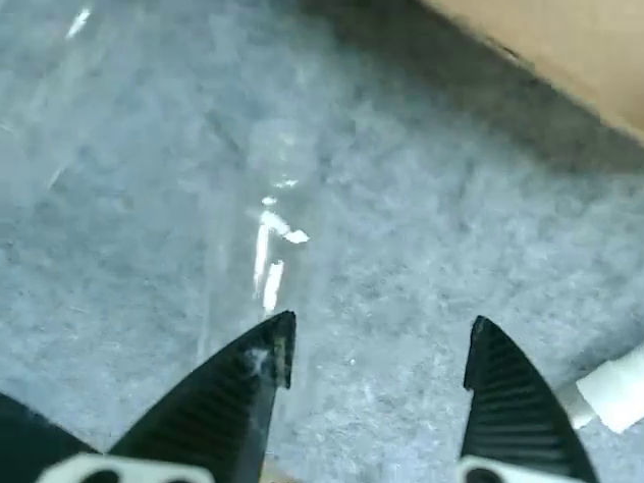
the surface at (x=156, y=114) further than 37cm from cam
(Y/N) N
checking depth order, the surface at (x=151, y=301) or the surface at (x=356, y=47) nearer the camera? surface at (x=356, y=47)
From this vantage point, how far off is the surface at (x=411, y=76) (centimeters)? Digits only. 14.4
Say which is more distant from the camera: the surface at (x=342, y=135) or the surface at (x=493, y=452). surface at (x=342, y=135)
